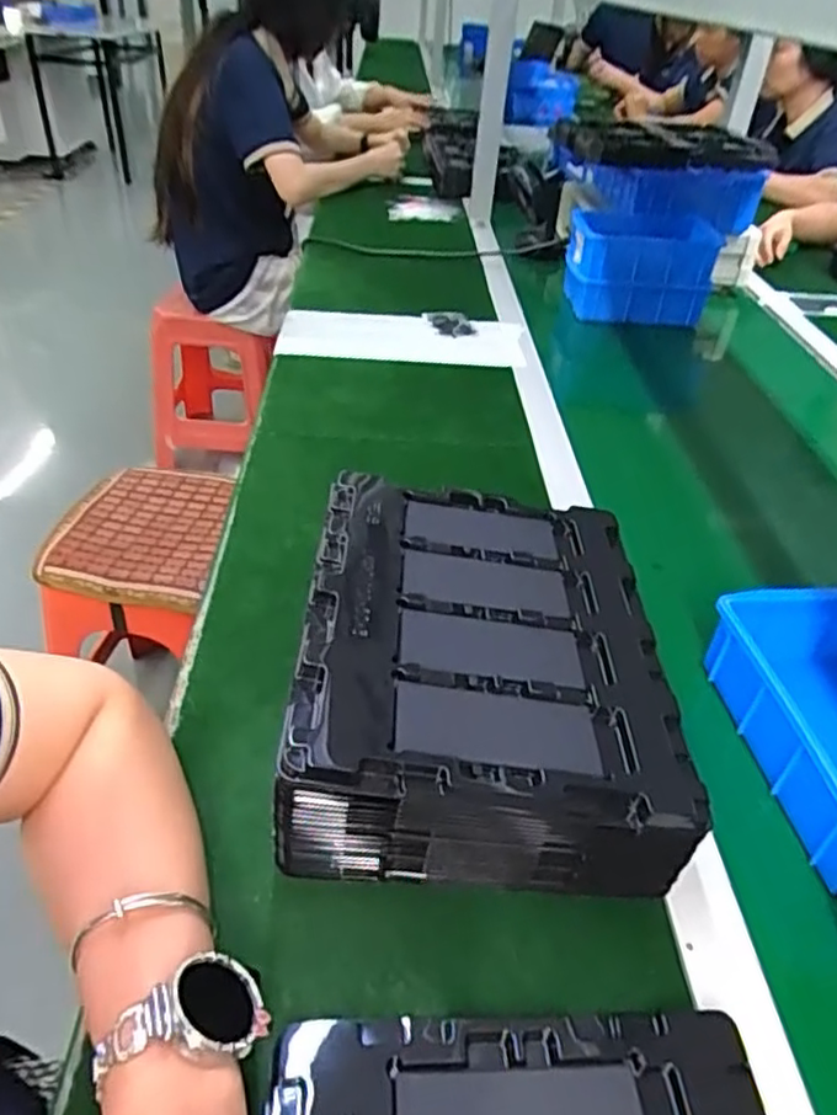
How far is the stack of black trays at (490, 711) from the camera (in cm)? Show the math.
Edges: (272, 793), (707, 793)
Physical size ~ 28.3 cm
Apparent size = 707 - 272 = 435 px
Focal length ~ 760 px
Depth = focal length * physical size / apparent size = 760 * 28.3 / 435 = 49.4 cm
